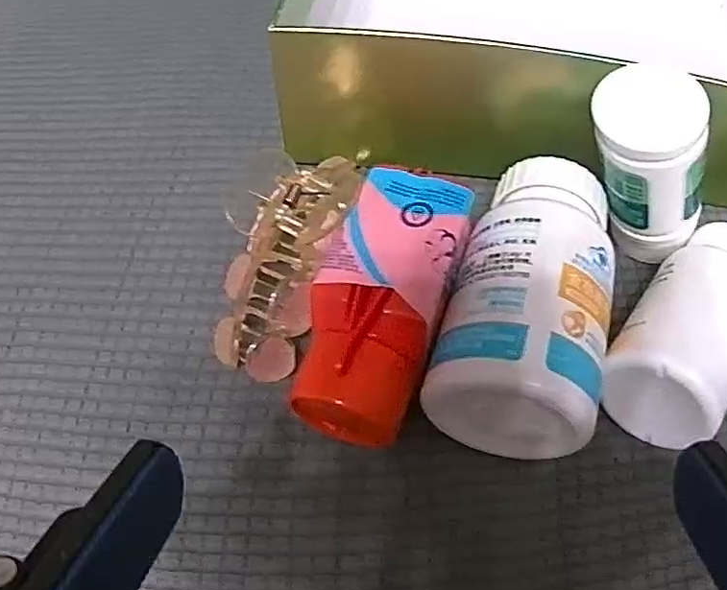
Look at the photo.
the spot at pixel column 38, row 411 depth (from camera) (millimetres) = 184
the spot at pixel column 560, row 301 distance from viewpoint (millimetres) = 153
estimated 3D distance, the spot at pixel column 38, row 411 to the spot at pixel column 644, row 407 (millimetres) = 203
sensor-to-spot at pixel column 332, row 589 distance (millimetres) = 157
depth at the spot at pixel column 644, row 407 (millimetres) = 164
